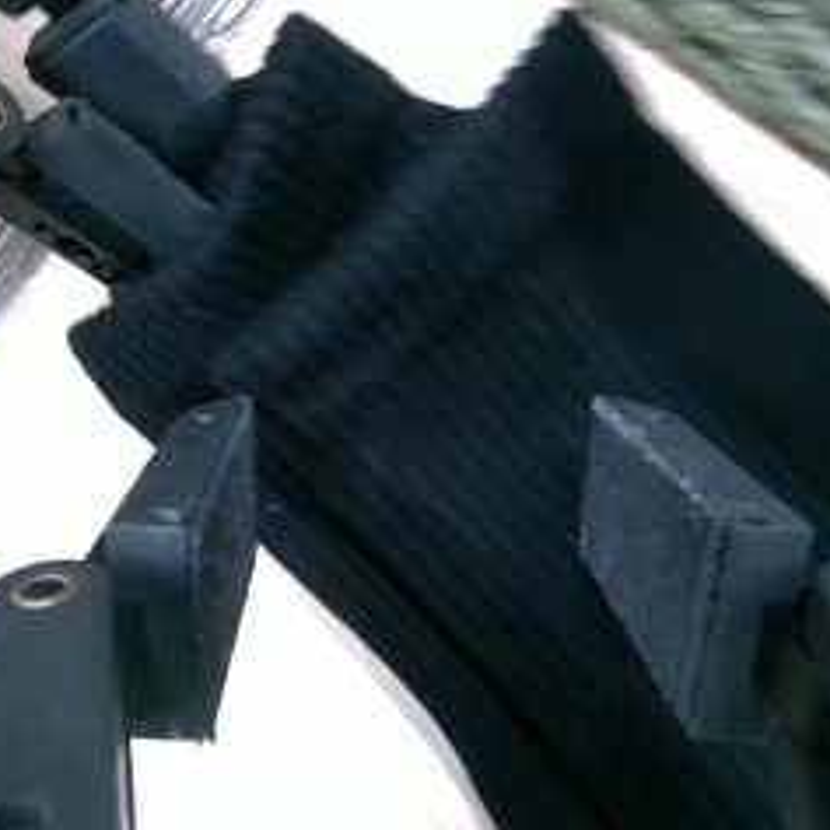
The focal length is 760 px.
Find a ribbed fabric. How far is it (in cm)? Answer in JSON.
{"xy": [464, 271], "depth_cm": 12.3}
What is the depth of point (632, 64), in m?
0.138
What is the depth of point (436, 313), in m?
0.124
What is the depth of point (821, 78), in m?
0.117
